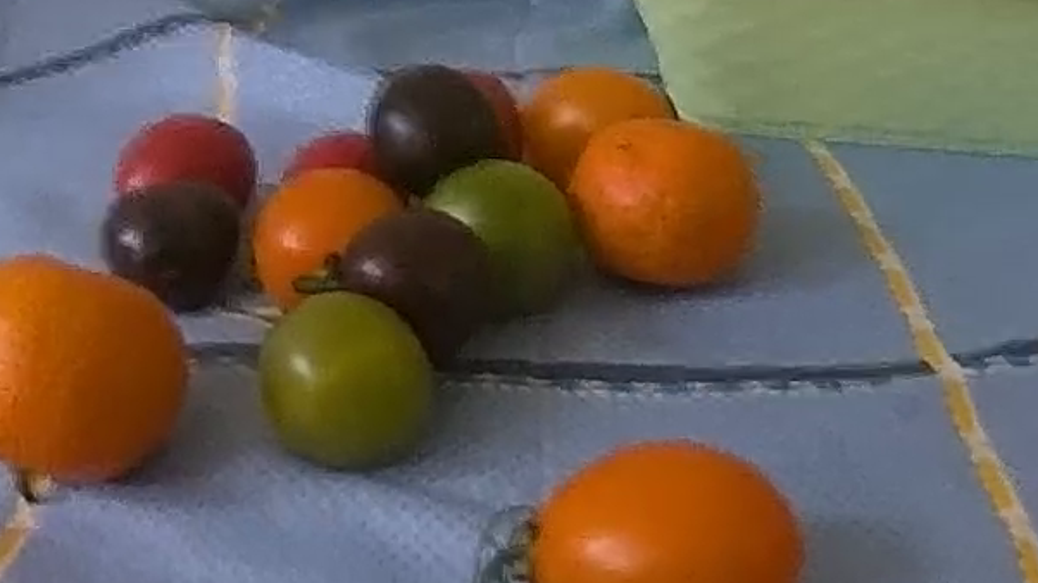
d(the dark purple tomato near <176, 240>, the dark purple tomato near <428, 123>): 53 mm
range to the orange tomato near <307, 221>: 225 mm
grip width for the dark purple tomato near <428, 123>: 25 mm
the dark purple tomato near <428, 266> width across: 26 mm
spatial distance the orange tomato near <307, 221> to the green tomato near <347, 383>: 47 mm
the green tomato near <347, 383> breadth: 26 mm
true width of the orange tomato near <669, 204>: 35 mm
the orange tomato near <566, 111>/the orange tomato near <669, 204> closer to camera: the orange tomato near <669, 204>
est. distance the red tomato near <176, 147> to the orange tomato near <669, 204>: 103 mm
